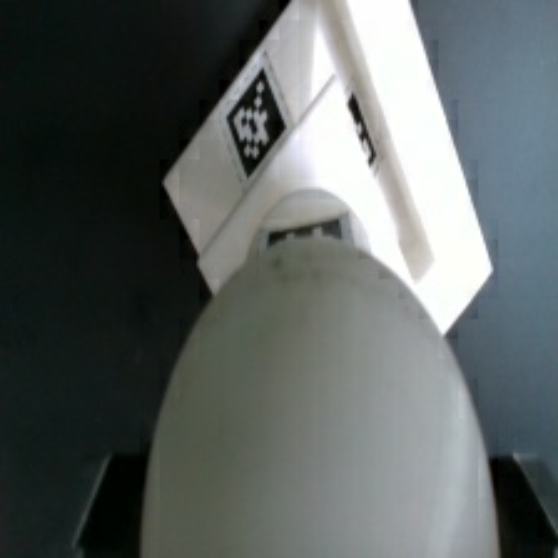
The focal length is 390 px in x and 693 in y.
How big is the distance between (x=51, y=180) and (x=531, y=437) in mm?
274

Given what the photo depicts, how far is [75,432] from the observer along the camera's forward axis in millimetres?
207

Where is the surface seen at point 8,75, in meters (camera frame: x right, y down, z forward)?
(-0.121, -0.049, 0.173)

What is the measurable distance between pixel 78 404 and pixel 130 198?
0.069 metres

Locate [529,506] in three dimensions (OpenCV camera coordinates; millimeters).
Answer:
(52, 27, 83)

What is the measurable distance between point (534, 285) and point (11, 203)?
0.269m

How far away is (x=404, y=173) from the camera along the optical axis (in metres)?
0.170

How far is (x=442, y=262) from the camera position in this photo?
7.08 inches

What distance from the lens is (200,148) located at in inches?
7.00

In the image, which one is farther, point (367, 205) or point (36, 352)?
point (36, 352)

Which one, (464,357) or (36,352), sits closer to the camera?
(36,352)

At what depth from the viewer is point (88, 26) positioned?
0.566 feet

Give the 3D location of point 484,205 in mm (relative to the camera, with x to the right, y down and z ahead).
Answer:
(106, -20, 207)

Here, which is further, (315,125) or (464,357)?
(464,357)

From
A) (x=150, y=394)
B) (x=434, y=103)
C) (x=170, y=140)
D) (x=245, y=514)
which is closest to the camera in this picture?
(x=245, y=514)

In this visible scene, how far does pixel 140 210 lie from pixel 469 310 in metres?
0.176

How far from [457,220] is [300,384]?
0.136 m

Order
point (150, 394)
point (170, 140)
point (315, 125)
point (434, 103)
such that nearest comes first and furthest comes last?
point (315, 125) < point (434, 103) < point (170, 140) < point (150, 394)

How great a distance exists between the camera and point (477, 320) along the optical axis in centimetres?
21.9

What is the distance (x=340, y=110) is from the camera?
5.04 inches

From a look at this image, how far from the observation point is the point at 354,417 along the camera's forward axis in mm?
64

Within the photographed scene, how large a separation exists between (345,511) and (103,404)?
0.180 meters

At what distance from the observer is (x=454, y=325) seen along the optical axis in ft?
0.717
